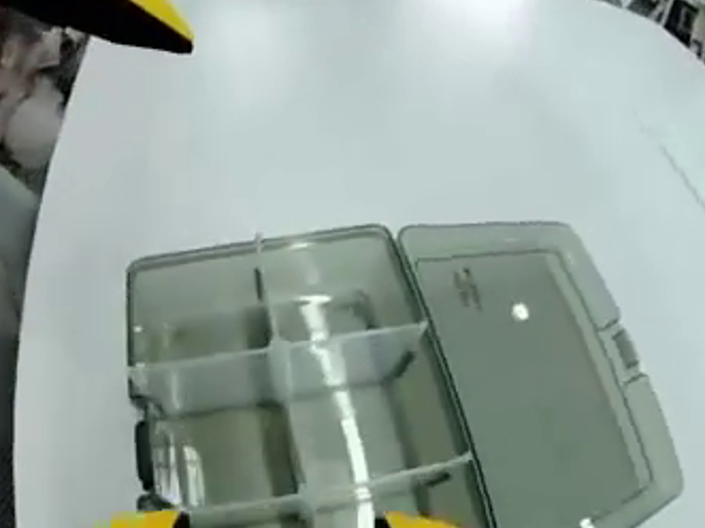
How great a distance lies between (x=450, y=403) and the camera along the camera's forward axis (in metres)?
0.16

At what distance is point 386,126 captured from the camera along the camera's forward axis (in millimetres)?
323

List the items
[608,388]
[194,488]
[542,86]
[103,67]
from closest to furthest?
[194,488] < [608,388] < [103,67] < [542,86]

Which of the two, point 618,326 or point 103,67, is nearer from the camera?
point 618,326

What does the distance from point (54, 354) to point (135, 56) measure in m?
0.32

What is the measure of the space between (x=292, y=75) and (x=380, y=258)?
0.22m

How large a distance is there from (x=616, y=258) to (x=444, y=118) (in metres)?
0.17

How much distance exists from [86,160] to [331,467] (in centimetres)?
26.3

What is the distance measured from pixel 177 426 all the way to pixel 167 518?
9.9cm

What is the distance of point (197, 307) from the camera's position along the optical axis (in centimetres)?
20.5

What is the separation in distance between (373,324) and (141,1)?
0.17 metres

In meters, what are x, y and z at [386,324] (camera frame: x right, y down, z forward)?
(0.016, 0.029, 0.214)

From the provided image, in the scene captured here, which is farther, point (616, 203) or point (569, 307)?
point (616, 203)

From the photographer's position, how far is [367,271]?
213 millimetres

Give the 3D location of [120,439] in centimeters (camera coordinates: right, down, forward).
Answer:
(-10.3, 7.8, 17.1)

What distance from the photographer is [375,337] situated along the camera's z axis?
0.539 ft

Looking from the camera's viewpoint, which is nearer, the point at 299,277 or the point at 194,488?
the point at 194,488

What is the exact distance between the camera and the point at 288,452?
0.18m

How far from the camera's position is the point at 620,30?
64.9 cm

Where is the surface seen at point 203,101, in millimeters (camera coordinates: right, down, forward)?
(-112, -131, 324)

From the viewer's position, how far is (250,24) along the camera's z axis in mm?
419

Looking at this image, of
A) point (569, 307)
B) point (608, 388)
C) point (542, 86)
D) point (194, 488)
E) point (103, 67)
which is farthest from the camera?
point (542, 86)

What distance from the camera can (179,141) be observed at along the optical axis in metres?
0.29
